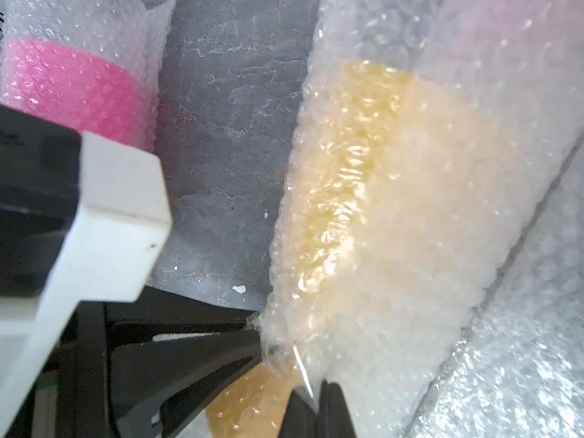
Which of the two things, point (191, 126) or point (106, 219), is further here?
point (191, 126)

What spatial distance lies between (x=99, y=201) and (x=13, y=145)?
0.020 meters

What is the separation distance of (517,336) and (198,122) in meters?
0.255

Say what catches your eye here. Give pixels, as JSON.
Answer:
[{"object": "wrapped yellow goblet", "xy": [390, 183]}]

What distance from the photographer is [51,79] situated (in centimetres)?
24.3

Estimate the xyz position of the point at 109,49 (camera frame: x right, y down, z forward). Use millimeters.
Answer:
(-135, -117, 257)

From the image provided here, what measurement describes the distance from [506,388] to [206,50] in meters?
0.295

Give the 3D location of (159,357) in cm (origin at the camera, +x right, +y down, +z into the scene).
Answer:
(-5.0, 4.9, 13.3)

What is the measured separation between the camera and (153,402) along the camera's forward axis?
0.125m

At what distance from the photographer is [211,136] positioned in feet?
0.880

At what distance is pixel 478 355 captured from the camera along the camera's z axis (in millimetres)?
166

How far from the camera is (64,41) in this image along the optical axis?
242mm

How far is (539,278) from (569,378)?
0.142ft

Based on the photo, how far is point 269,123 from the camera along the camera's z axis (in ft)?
0.794

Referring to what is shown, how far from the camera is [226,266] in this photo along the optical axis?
25.2cm

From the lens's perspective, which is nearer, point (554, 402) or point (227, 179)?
point (554, 402)

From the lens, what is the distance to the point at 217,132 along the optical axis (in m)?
0.266

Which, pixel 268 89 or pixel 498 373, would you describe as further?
pixel 268 89
